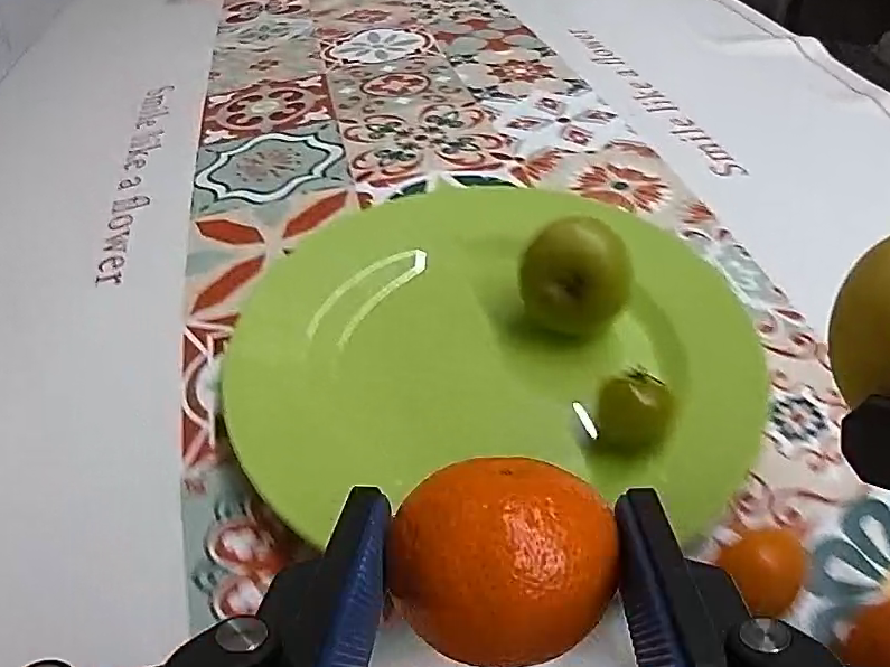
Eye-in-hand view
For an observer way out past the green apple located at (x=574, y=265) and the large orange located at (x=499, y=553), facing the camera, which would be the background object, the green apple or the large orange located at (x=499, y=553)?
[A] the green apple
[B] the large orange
[B] the large orange

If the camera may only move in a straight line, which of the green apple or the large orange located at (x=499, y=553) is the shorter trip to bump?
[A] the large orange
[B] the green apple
[A] the large orange

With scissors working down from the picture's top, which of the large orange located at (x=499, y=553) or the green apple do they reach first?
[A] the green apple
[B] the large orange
[A] the green apple

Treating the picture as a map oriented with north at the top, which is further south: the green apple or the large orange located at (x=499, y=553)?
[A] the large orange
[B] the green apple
[A] the large orange

